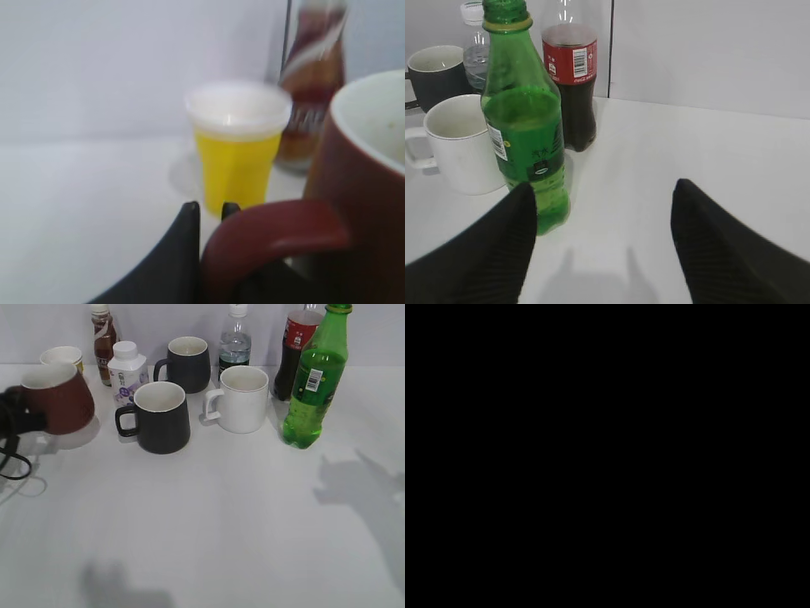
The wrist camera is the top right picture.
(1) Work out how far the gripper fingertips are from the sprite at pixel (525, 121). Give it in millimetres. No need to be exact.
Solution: 114
